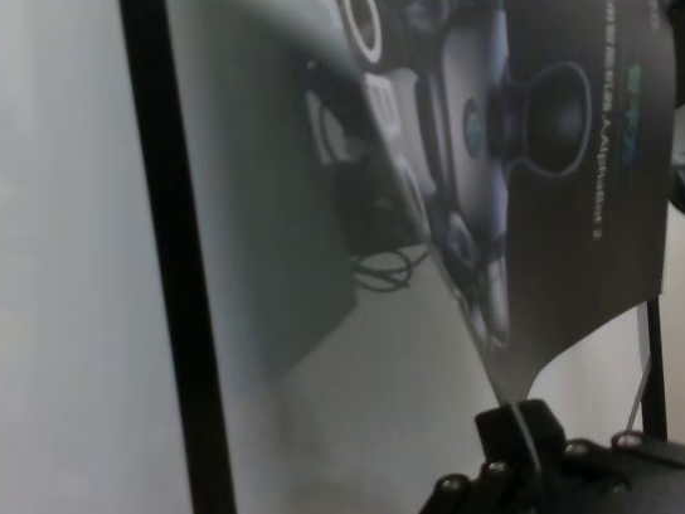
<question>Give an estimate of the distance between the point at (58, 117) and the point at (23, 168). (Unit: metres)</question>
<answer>About 0.016 m.</answer>
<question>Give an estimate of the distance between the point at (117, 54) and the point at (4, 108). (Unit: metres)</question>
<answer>About 0.039 m.</answer>
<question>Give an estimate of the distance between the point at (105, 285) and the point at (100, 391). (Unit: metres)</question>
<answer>About 0.027 m.</answer>
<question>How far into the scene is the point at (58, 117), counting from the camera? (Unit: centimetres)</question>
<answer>Its depth is about 18.2 cm.</answer>
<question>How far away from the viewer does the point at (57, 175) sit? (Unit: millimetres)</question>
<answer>Its depth is about 181 mm.</answer>
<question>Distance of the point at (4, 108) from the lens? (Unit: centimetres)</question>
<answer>Roughly 17.0 cm from the viewpoint.</answer>
